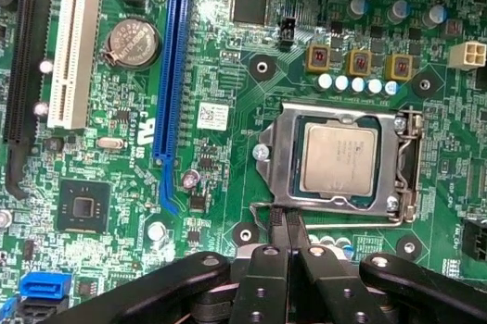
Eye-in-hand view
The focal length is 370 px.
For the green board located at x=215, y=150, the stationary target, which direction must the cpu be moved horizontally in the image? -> left
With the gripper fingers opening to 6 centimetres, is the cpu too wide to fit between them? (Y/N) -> N
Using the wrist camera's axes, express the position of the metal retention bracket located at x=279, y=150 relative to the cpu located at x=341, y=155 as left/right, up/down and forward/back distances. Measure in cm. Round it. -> left 3; up 0; forward 0
